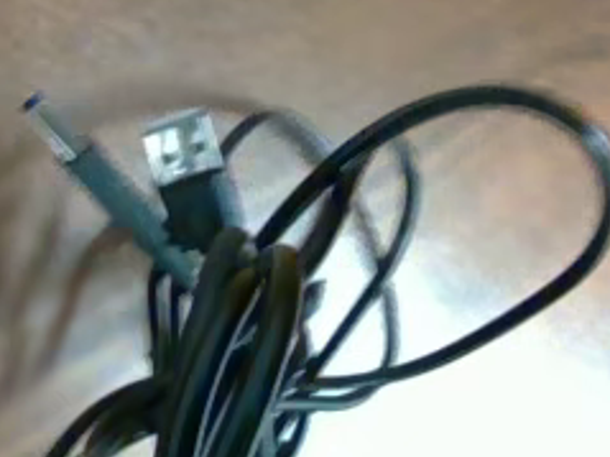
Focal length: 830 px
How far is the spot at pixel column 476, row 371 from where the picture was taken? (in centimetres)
33.2 cm.
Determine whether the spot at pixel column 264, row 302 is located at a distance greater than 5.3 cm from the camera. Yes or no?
Yes.
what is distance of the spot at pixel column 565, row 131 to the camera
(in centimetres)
36.4 cm.
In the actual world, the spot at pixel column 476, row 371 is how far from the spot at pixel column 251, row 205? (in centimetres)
12.7 cm.
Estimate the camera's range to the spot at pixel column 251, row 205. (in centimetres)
25.8 cm.
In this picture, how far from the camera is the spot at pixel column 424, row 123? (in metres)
0.309 m.
